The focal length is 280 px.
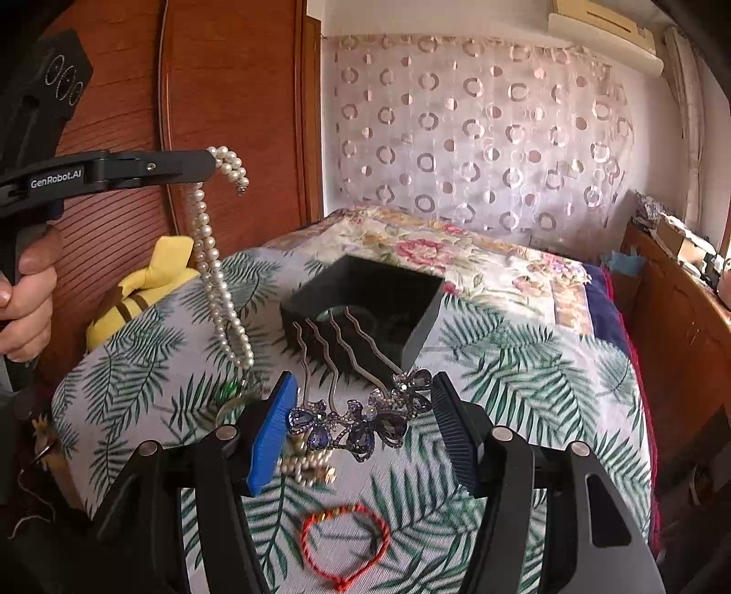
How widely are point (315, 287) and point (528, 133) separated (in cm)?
195.5

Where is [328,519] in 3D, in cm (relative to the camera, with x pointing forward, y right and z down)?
(15.4, -2.5, 14.7)

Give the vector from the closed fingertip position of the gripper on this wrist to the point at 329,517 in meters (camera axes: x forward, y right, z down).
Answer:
(0.026, -0.026, 0.109)

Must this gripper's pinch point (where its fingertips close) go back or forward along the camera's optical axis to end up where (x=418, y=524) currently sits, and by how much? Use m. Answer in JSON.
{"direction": "forward", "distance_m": 0.020}

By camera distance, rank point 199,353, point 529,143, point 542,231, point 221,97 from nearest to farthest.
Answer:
point 199,353 → point 221,97 → point 529,143 → point 542,231

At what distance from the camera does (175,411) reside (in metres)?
0.22

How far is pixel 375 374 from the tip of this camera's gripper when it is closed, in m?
0.12

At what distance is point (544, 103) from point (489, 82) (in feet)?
1.30

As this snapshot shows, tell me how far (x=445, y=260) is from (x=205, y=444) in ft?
3.69

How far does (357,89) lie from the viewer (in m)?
1.71

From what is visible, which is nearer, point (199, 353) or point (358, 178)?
point (199, 353)

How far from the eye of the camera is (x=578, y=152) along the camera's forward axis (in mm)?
1258

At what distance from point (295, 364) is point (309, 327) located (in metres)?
0.05

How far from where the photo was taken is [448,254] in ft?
3.78

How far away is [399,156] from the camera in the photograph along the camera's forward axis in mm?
1908

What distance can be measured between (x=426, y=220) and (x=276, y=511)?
4.736ft

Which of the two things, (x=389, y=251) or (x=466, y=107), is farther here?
(x=466, y=107)

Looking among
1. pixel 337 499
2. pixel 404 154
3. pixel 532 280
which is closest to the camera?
pixel 337 499

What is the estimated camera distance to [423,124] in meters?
1.69

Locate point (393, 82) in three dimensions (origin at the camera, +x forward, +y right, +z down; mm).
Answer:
(1577, 215, -1665)

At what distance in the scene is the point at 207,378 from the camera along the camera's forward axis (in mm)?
256

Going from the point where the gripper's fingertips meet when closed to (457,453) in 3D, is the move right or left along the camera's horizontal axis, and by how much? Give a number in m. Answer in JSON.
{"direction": "right", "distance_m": 0.029}

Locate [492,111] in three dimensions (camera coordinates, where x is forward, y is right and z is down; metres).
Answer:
(1.418, 0.868, -1.336)

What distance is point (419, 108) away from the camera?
1.63 metres

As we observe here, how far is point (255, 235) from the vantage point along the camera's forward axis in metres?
1.17

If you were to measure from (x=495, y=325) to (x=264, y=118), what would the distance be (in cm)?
120.5

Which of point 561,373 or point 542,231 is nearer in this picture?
point 561,373
